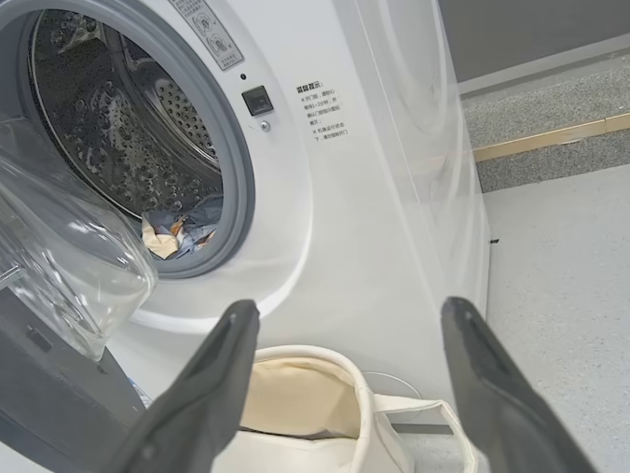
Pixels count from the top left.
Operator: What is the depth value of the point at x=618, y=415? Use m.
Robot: 0.530
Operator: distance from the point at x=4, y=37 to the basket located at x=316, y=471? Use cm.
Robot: 57.9
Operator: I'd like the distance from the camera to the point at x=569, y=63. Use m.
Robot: 1.123
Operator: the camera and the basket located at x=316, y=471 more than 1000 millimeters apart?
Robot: no
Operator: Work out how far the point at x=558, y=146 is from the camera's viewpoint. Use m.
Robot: 0.974
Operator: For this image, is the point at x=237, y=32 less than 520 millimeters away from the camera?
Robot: yes
